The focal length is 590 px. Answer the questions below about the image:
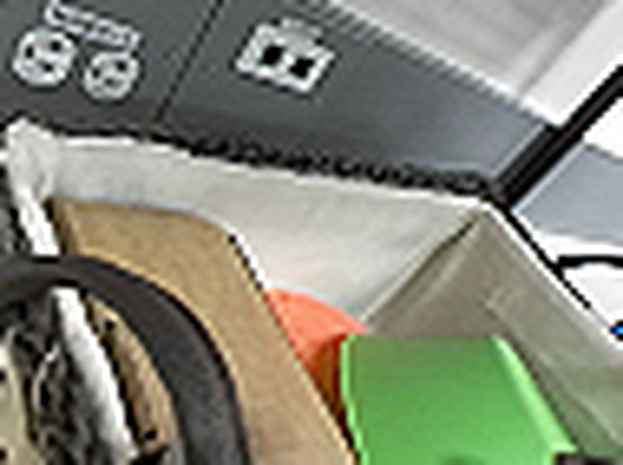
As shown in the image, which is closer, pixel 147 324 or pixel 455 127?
pixel 147 324

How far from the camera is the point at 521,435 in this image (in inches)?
12.30

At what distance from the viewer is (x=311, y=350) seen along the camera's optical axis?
0.361 meters

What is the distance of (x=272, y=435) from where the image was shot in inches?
8.12

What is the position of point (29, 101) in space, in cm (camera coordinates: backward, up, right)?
(-33.5, 7.8, -16.8)

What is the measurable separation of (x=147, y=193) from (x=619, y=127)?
0.704m

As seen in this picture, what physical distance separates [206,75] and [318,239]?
133 millimetres

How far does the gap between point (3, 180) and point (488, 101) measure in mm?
479

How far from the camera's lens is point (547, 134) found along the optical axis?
656 millimetres

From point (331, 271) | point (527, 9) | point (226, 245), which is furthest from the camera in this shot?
point (527, 9)

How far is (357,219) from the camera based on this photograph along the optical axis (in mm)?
385

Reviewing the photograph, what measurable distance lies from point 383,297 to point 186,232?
24.3cm

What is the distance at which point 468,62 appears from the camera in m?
0.581

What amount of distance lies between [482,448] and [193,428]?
9.54 inches

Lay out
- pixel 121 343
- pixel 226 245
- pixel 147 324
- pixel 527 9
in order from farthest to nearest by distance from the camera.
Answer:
pixel 527 9
pixel 226 245
pixel 121 343
pixel 147 324

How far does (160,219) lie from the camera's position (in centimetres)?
26.7

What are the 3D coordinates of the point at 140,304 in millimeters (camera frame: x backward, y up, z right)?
(-118, -15, -35)

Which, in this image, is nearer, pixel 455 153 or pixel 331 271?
pixel 331 271

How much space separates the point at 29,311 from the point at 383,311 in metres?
0.358

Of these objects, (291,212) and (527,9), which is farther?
(527,9)

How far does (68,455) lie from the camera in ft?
0.479

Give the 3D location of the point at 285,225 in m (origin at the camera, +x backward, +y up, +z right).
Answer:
(-0.349, 0.004, -0.016)

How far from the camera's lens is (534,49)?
616mm
